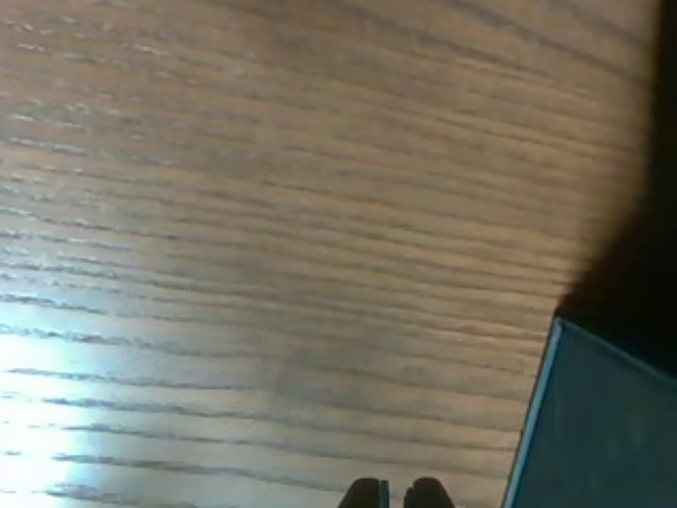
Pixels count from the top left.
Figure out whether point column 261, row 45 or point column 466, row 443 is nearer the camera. point column 261, row 45
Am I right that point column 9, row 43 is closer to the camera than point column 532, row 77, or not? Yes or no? yes
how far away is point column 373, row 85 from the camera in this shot 22.3 cm
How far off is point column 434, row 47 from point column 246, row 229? 8.5 cm
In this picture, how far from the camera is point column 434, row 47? 22.5 cm
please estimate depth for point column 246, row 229 22.4 cm
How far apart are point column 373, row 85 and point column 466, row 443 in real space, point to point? 14.0 cm
